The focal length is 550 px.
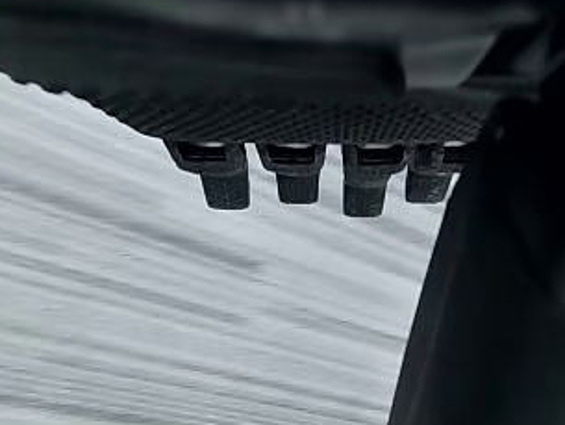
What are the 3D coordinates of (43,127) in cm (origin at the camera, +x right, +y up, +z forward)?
(-24.6, 8.5, 62.2)

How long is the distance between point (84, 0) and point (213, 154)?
0.224 feet

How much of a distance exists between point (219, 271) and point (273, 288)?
0.076 metres

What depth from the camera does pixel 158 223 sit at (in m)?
0.659

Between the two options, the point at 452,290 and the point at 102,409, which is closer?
the point at 452,290

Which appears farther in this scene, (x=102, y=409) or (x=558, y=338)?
(x=102, y=409)

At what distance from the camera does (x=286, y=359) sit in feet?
2.313

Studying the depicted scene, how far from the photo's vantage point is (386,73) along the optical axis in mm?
53

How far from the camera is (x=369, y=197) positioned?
16.1cm

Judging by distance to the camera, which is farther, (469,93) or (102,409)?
(102,409)

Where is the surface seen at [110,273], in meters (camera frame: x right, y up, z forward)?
(-0.187, -0.068, 0.621)

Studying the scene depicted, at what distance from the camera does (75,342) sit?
589mm

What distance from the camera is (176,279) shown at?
2.150 ft

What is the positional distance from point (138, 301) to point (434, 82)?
612 millimetres

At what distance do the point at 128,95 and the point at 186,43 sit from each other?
15 millimetres

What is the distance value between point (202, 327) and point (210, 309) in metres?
0.024

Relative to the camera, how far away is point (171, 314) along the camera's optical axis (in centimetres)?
64.4

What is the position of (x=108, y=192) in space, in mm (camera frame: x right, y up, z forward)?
(-190, 20, 639)

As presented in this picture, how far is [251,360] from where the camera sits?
2.230 ft

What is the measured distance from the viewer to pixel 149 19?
0.052 metres

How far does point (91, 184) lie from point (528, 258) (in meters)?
0.629
